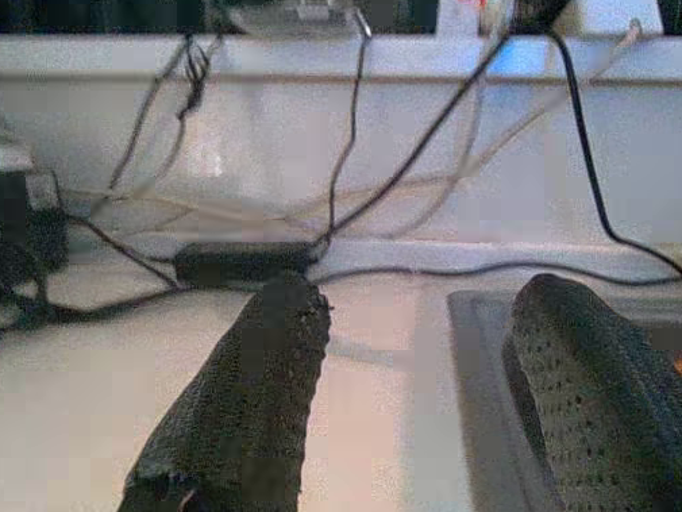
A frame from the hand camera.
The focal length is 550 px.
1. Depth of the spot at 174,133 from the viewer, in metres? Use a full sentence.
The distance from the camera to the spot at 174,133 is 0.578m.
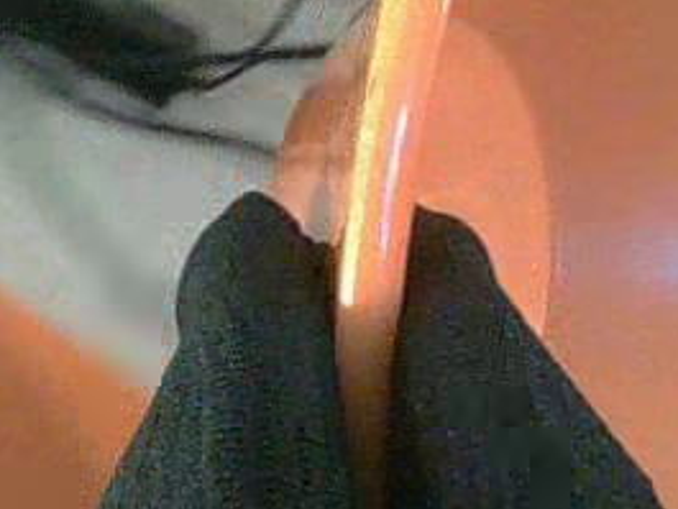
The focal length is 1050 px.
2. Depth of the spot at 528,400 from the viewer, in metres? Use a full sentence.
The distance from the camera to the spot at 528,400 is 0.069m.
